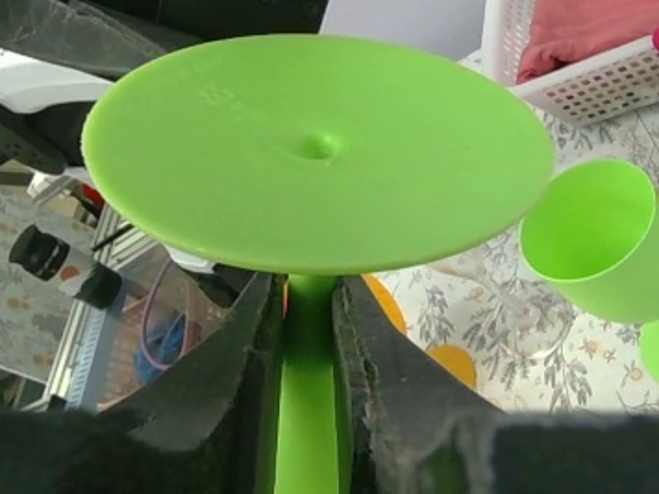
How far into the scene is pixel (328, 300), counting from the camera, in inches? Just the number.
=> 4.9
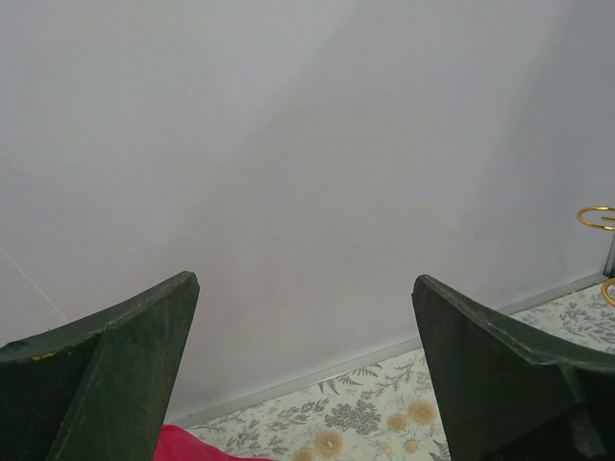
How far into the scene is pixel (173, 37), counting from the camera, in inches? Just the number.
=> 15.5
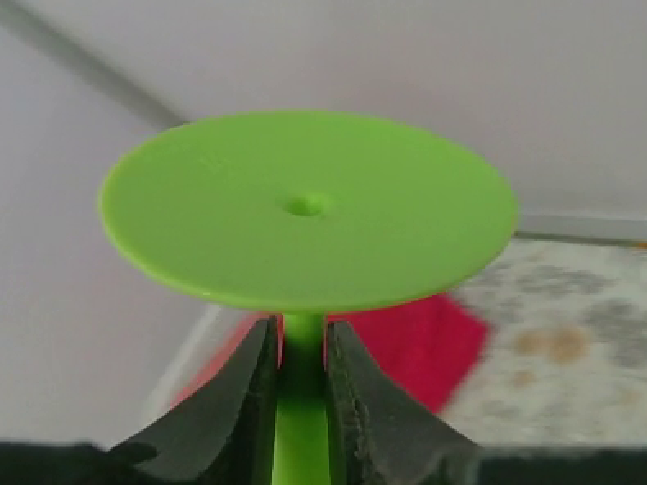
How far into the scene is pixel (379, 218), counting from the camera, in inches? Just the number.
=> 4.3
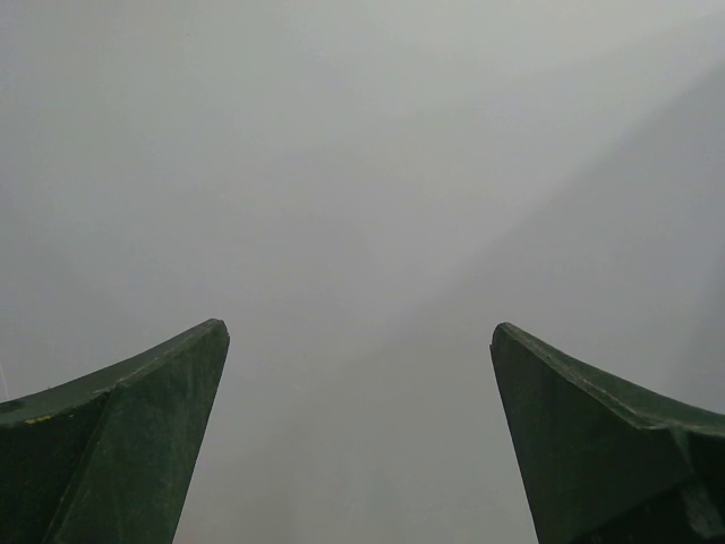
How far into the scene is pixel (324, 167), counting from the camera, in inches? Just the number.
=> 17.2
